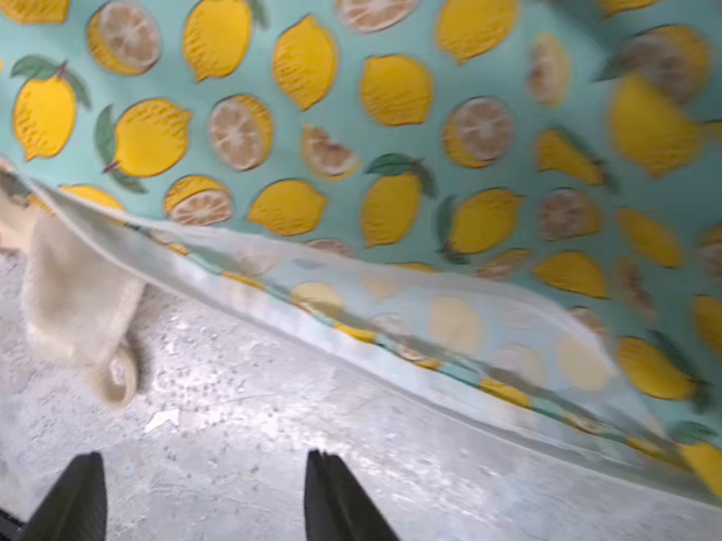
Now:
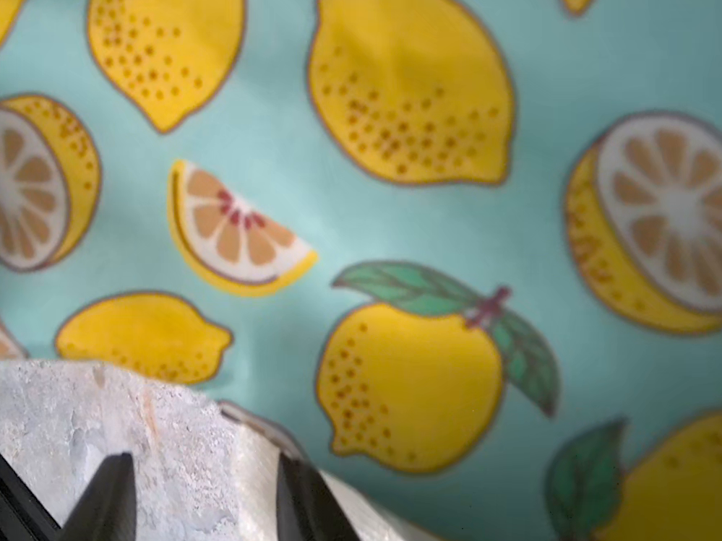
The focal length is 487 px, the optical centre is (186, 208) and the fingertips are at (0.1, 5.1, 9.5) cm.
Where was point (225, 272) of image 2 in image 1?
out of view
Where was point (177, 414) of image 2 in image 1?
out of view
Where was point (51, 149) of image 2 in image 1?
out of view
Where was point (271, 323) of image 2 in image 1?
out of view
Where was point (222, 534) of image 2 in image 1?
[32, 388]
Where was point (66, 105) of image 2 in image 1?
out of view
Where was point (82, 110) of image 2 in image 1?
out of view
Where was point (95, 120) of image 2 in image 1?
out of view
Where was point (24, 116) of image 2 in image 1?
out of view
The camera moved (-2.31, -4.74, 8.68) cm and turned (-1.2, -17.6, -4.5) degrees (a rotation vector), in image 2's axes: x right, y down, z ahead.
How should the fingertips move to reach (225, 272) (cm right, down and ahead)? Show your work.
Same point in image 1: out of view, so can't triangulate
Estimated depth ≈ 7.6 cm
Right of the camera = (x - centre x) × depth / focal length = (225 - 186) × 7.6 / 487 = 0.6 cm
Down from the camera = (y - centre y) × depth / focal length = (272 - 208) × 7.6 / 487 = 1.0 cm
From the fingertips = (right, down, depth) - fingertips = (0.6, 1.0, 7.6) - (0.1, 5.1, 9.5) = (0.5, -4.1, -1.9) cm
Between the fingers? no
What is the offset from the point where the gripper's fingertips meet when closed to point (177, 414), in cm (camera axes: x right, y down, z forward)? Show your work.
Same point in image 1: out of view, so can't triangulate
Estimated depth ≈ 23.8 cm
Right of the camera ≈ -0.4 cm
Down from the camera ≈ 9.4 cm
From the fingertips = (right, down, depth) - fingertips = (-0.4, 9.4, 23.8) - (0.1, 5.1, 9.5) = (-0.5, 4.3, 14.3) cm
Between the fingers? no
